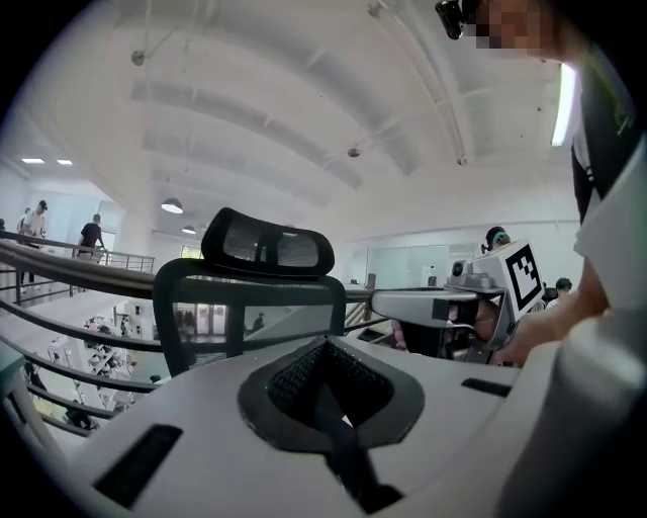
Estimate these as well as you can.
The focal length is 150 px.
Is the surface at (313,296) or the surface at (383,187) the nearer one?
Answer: The surface at (313,296).
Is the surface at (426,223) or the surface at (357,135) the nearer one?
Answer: The surface at (357,135).
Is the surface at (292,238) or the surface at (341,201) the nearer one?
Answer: The surface at (292,238).
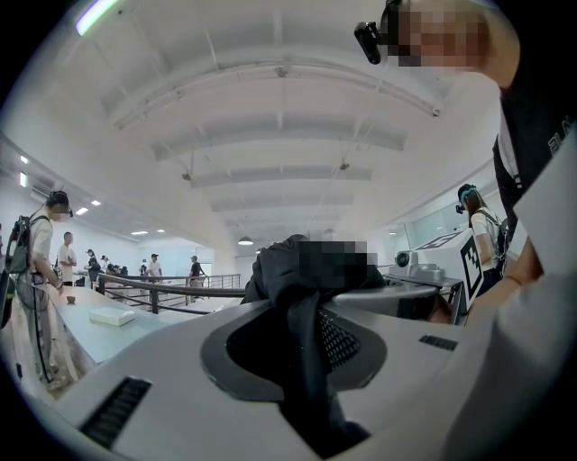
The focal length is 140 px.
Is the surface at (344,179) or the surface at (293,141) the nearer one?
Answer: The surface at (293,141).
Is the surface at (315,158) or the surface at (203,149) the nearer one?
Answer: The surface at (203,149).
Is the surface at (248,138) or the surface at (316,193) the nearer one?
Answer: The surface at (248,138).
